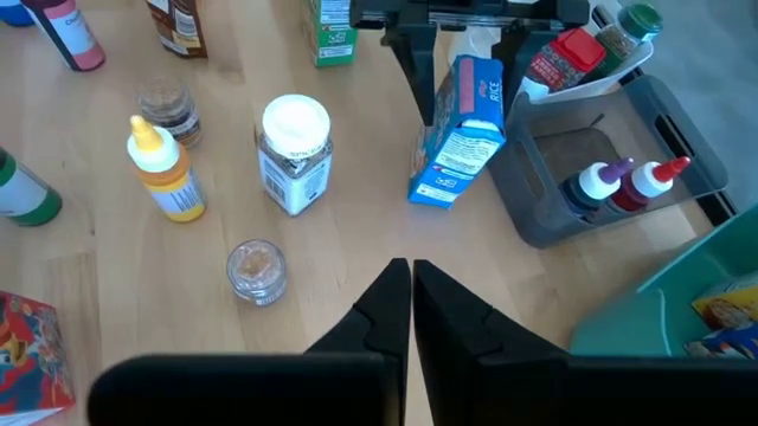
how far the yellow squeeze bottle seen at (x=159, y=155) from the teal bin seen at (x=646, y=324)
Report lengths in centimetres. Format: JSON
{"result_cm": 33.6}

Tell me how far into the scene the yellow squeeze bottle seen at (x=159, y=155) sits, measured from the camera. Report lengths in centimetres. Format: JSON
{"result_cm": 24.1}

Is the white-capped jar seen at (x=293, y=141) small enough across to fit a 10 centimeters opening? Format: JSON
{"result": true}

